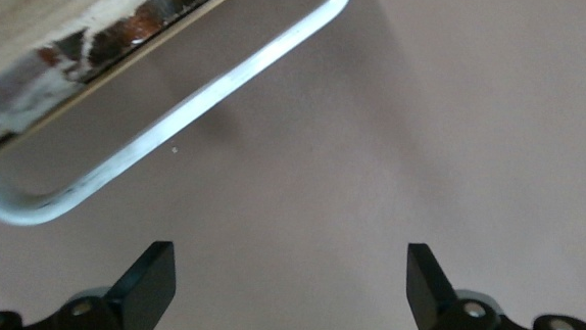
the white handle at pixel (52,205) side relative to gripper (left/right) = left
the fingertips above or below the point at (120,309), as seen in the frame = above
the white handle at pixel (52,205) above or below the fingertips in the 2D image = above
